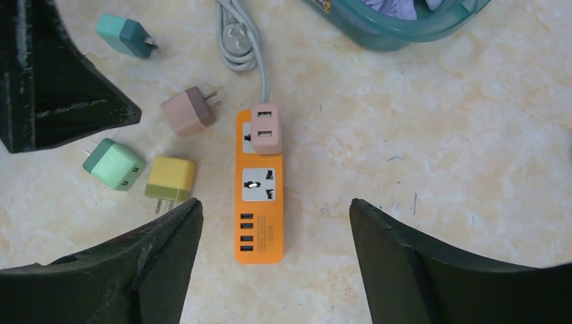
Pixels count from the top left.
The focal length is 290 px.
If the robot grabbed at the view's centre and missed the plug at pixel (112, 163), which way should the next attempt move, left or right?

Left

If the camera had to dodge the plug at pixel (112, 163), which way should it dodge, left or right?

Right

